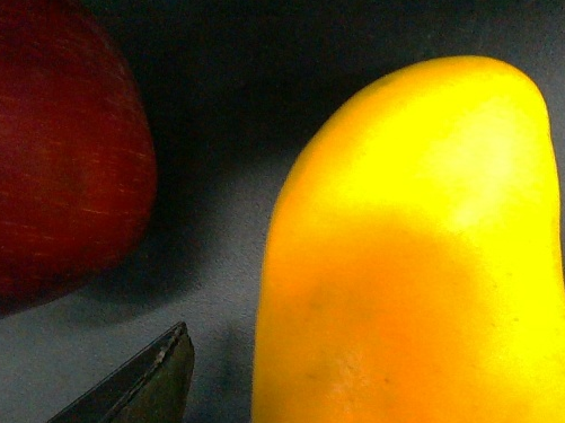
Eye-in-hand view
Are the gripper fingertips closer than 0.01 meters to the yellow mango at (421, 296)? no
